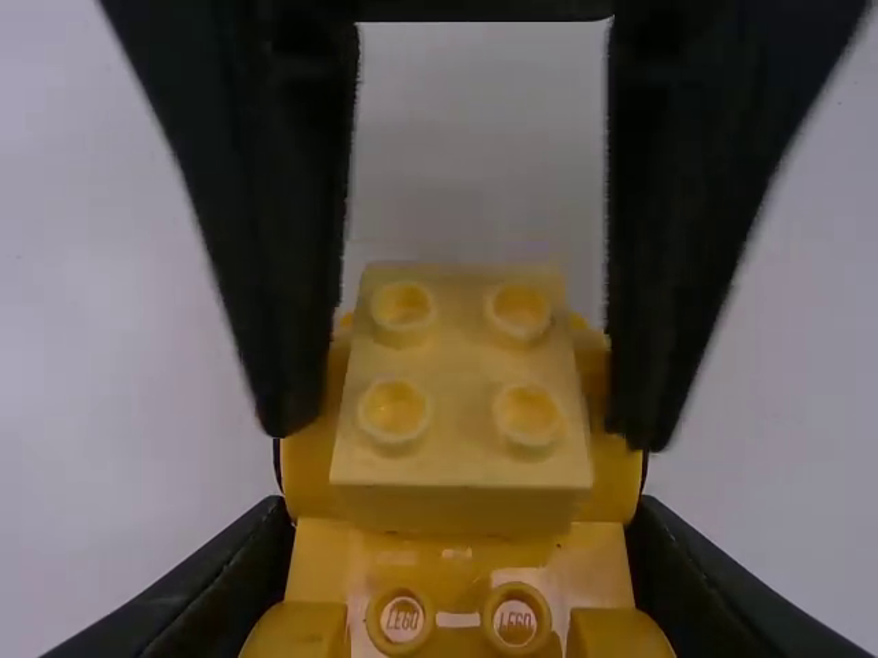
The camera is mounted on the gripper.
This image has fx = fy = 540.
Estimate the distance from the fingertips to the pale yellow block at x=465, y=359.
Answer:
3.7 centimetres
